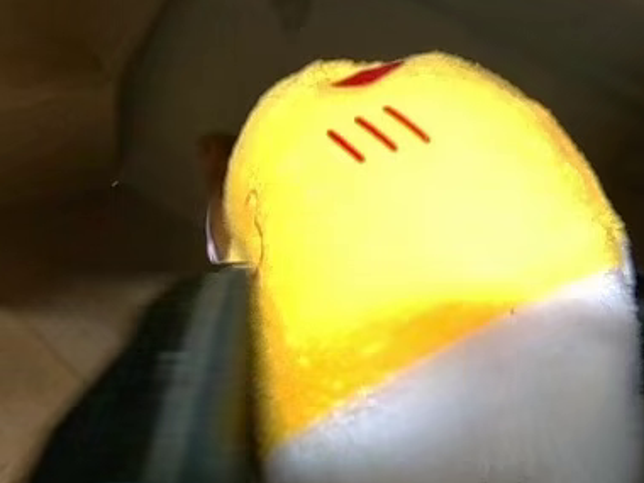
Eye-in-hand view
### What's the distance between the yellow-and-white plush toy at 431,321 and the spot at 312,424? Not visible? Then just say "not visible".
0.7 inches.

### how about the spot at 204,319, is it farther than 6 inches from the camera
No.

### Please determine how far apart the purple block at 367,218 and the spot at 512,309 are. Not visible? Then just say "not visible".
not visible

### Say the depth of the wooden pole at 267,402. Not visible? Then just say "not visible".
not visible

